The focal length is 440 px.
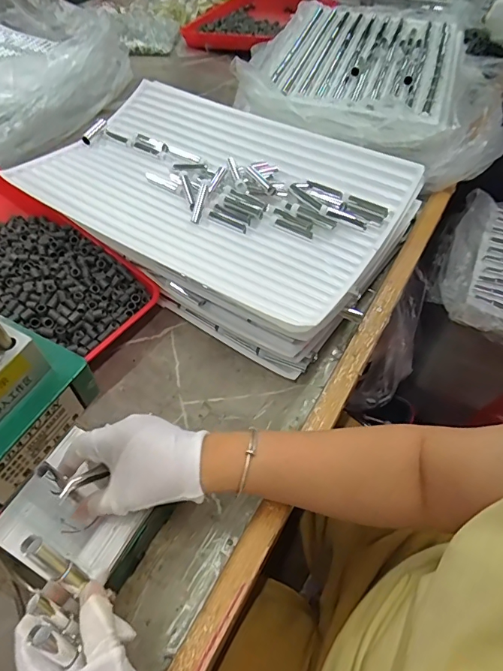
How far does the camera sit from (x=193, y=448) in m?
0.377

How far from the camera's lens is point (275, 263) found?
52.8 cm

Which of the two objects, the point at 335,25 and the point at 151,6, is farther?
the point at 151,6

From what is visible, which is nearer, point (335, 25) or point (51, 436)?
point (51, 436)

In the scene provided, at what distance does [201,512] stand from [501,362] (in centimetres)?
74.7

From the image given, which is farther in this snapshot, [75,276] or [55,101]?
[55,101]

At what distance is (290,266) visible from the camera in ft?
1.725

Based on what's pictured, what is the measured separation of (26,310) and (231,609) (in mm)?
417

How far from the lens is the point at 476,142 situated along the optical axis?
71.8 centimetres

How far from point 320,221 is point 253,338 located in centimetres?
17.8

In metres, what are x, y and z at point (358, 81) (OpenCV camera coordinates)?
(0.187, -0.444, 0.771)

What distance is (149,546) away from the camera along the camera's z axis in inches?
16.84

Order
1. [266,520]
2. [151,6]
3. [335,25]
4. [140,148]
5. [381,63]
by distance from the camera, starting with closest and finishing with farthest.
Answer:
1. [266,520]
2. [140,148]
3. [381,63]
4. [335,25]
5. [151,6]

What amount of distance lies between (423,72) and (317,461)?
0.751 metres

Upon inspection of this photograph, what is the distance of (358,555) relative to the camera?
490 millimetres

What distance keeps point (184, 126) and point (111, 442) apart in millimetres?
548

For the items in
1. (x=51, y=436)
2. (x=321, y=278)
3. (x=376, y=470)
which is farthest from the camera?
(x=321, y=278)

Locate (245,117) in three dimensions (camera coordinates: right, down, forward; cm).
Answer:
(-1.0, -33.9, 68.3)

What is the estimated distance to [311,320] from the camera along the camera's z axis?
1.495 ft

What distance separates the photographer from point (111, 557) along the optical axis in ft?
1.234

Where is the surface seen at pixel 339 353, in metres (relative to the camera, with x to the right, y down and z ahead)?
(0.115, 0.023, 0.570)

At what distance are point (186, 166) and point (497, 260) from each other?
2.149 ft

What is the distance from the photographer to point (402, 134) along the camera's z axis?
2.241 ft
